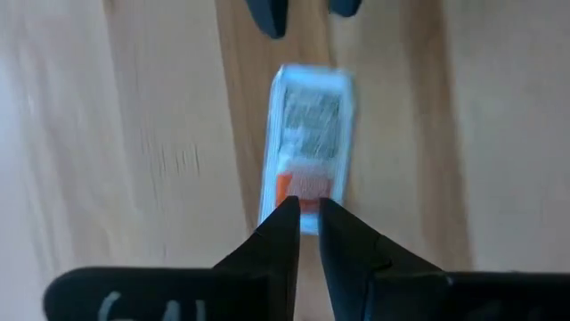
For pointing straight at the packet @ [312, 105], is the needed shift up or down in the camera frame?
A) down
B) up
B
